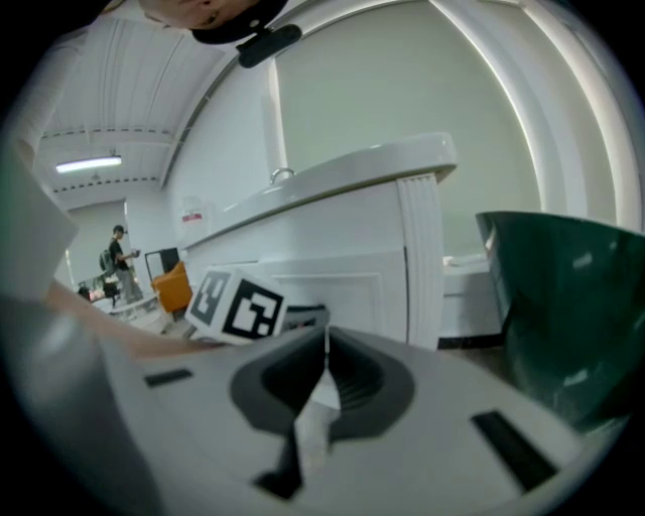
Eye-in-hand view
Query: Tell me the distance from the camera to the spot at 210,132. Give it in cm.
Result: 115.6 centimeters.
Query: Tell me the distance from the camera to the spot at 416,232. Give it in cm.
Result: 18.5 centimeters.
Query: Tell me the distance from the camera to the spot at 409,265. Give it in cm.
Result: 19.8 centimeters.
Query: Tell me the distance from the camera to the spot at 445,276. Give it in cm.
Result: 55.7 centimeters.
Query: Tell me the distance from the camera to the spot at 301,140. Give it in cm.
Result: 90.3 centimeters.
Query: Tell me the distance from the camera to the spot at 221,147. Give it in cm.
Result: 108.5 centimeters.
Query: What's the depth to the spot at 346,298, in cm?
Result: 25.4 centimeters.
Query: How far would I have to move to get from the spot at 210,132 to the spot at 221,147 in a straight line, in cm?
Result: 45.7 centimeters.
